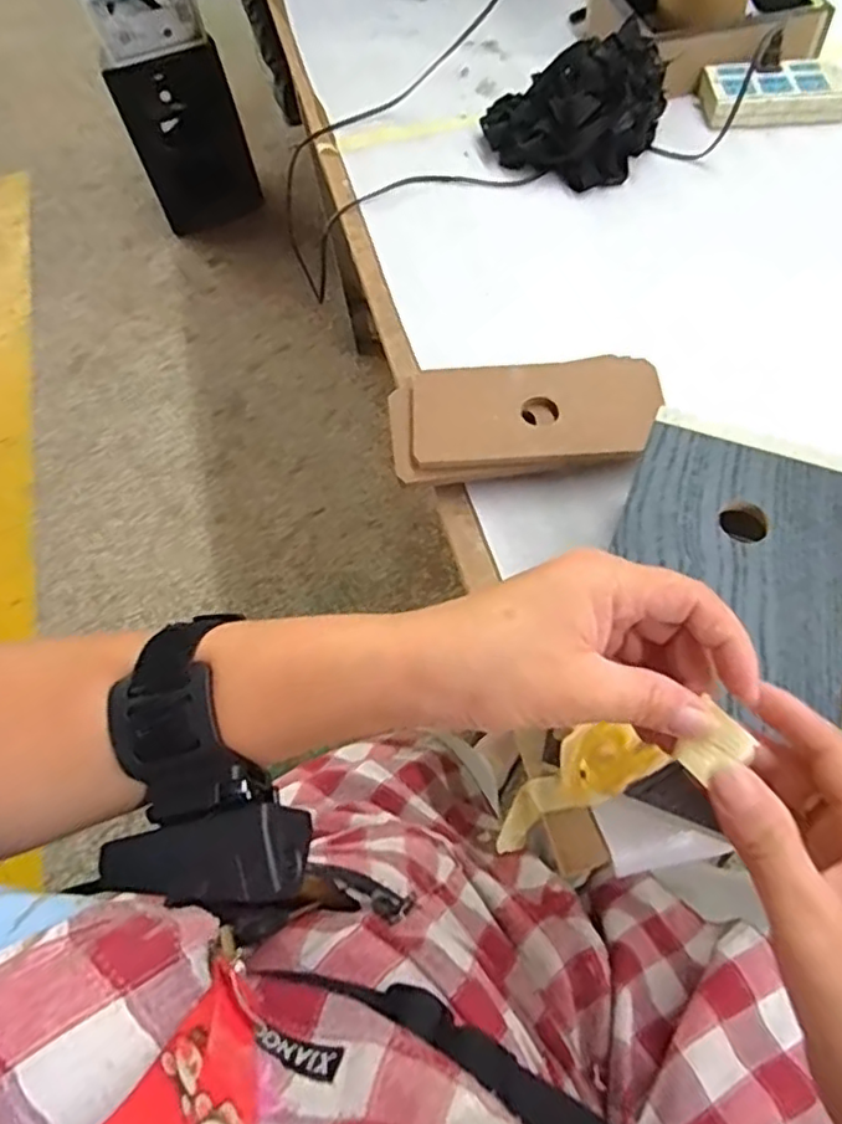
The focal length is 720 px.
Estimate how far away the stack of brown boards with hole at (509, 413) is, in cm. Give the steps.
Endpoints: (390, 430), (664, 401)
Actual size ≈ 21.4 cm
Size in pixels = √((664 − 390)² + (430 − 401)²) = 276 px
Depth = focal length × actual size / size in pixels = 720 × 21.4 / 276 = 55.8 cm
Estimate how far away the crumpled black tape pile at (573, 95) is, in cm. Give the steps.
Endpoints: (501, 167), (658, 49)
Actual size ≈ 20.8 cm
Size in pixels = √((658 − 501)² + (167 − 49)²) = 196 px
Depth = focal length × actual size / size in pixels = 720 × 20.8 / 196 = 76.4 cm
